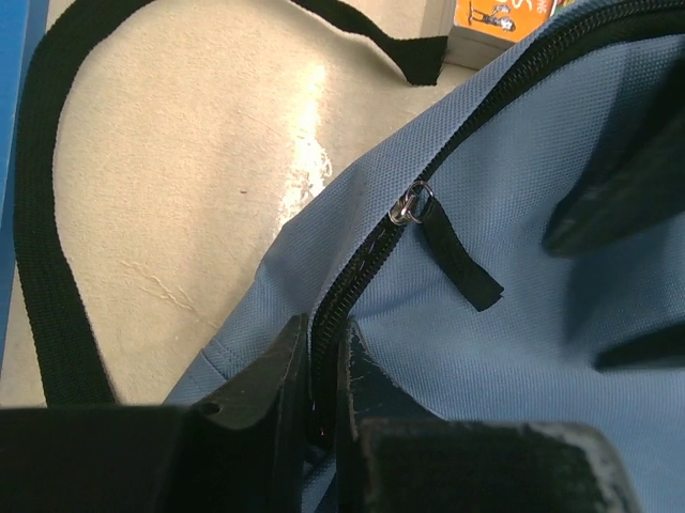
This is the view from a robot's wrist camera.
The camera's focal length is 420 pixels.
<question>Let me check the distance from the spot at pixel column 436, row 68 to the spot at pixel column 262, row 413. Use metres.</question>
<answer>0.191 m</answer>
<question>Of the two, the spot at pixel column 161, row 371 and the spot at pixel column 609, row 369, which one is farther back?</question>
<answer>the spot at pixel column 161, row 371</answer>
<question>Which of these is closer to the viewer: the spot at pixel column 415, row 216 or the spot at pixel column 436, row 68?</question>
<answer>the spot at pixel column 415, row 216</answer>
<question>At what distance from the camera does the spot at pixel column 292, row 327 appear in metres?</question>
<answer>0.131 m</answer>
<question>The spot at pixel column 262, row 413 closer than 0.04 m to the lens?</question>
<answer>no</answer>
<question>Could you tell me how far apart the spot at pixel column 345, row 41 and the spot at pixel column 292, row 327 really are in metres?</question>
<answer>0.153 m</answer>
